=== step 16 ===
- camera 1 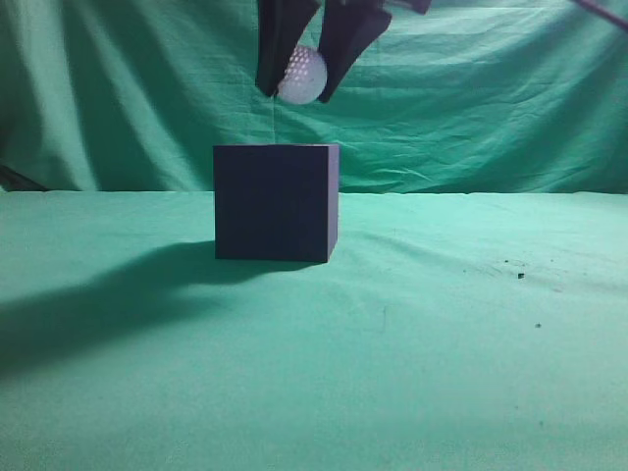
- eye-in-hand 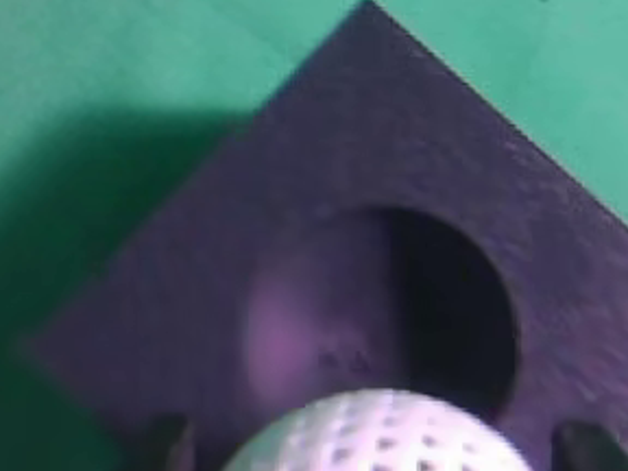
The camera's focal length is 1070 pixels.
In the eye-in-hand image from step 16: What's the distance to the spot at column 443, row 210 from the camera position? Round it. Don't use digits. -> seventeen centimetres
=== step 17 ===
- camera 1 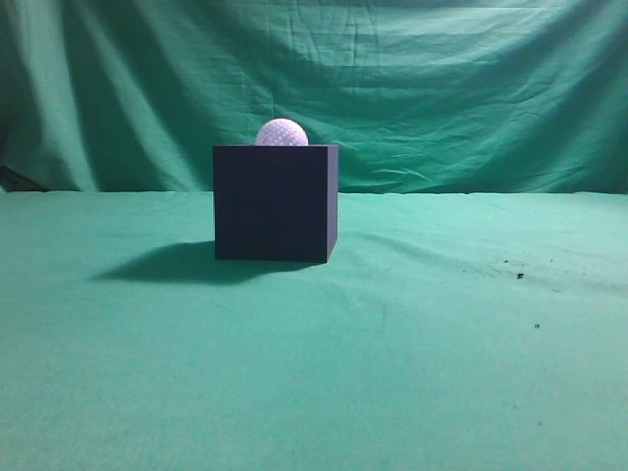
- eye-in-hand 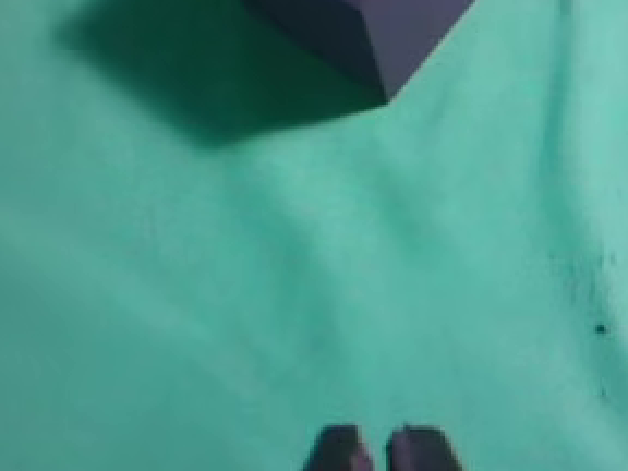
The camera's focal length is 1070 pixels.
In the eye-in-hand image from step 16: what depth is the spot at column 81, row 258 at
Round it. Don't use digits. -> twenty-six centimetres
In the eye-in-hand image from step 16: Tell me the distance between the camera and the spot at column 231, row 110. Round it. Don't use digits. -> twenty-six centimetres
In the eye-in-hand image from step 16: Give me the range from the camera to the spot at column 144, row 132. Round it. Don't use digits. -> twenty-six centimetres
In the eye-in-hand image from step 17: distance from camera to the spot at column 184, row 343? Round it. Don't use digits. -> forty-one centimetres
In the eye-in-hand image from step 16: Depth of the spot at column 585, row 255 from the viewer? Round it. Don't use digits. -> seventeen centimetres
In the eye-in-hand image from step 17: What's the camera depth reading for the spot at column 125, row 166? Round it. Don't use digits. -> forty-four centimetres
